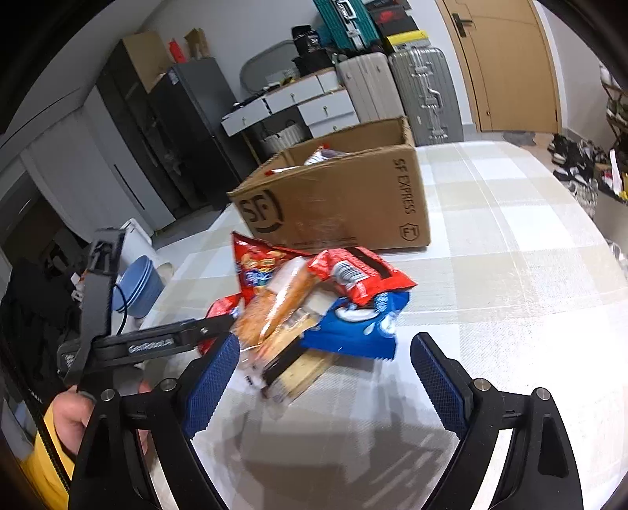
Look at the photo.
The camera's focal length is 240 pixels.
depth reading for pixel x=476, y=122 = 158.0 cm
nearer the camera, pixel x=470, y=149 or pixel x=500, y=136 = pixel x=470, y=149
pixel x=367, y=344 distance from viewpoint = 15.1 cm
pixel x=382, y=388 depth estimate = 16.8 cm
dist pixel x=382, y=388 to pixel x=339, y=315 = 6.9 cm
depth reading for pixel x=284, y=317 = 22.0 cm
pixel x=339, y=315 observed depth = 17.1 cm
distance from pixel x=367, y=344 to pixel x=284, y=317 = 9.4 cm
